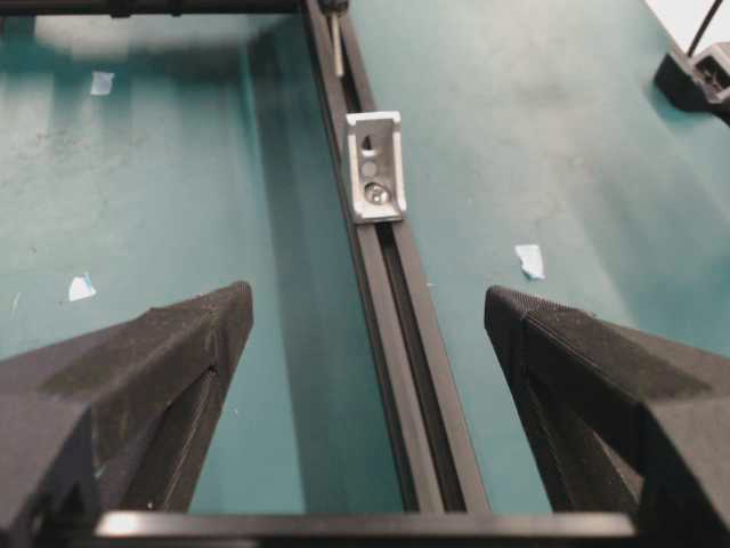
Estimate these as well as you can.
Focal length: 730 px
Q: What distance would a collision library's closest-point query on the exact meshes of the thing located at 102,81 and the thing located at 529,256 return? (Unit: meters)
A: 0.201
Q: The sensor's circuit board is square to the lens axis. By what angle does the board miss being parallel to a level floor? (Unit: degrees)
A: 39
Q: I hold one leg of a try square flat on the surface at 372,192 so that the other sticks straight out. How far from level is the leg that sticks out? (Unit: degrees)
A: 83
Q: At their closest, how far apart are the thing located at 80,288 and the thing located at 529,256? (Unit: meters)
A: 0.167
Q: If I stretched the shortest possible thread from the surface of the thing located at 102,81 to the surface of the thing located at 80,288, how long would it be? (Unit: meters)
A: 0.109
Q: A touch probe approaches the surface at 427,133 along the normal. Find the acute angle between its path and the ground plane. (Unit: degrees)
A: 90
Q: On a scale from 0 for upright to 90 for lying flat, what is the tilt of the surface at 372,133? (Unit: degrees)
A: 3
